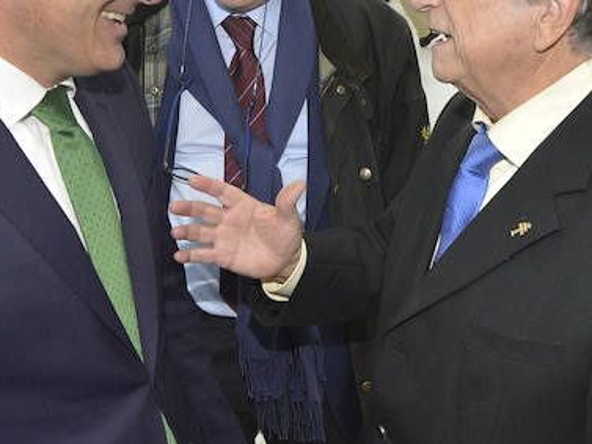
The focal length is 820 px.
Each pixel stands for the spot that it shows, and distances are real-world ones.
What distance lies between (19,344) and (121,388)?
213mm

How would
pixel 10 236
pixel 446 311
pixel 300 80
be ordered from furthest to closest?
pixel 300 80 → pixel 446 311 → pixel 10 236

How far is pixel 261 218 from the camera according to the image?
1.61 metres

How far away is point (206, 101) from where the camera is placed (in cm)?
204

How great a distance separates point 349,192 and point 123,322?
2.66 ft

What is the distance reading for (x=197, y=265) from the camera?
2136mm

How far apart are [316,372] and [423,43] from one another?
18.4ft

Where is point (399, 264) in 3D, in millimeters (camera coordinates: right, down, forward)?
(184, 74, 1554)

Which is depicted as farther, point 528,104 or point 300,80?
point 300,80

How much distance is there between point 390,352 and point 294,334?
630 mm

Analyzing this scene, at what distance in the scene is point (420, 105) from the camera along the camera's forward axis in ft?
7.42

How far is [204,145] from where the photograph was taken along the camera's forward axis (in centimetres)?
209

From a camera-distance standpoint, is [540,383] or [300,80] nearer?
[540,383]

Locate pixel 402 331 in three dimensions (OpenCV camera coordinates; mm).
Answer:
(177, 184, 1465)

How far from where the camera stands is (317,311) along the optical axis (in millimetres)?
1719

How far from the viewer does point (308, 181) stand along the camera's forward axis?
80.5 inches

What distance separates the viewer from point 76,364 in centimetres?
124

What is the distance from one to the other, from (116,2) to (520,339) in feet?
2.81

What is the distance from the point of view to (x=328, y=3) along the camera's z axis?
216 centimetres

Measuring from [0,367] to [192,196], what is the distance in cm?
94

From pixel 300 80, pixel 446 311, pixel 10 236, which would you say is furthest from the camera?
pixel 300 80

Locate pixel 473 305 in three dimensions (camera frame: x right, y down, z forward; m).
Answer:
(0.27, 0.13, 1.37)

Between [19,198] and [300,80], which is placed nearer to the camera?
[19,198]
